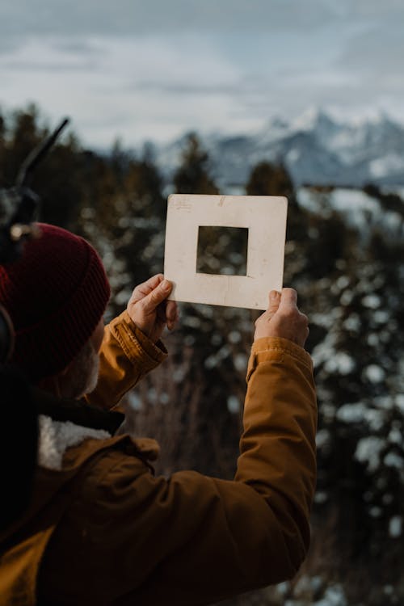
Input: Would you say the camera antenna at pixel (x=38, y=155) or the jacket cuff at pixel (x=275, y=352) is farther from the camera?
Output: Looks like the jacket cuff.
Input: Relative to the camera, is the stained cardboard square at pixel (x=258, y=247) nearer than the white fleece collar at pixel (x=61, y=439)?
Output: Nope
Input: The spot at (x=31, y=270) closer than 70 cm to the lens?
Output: Nope
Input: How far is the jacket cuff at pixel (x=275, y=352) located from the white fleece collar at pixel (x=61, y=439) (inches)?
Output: roughly 16.6 in
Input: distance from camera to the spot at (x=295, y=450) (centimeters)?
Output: The spot at (x=295, y=450) sits about 172.5 cm away.
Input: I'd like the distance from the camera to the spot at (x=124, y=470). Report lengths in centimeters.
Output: The spot at (x=124, y=470) sits about 162.1 cm away.
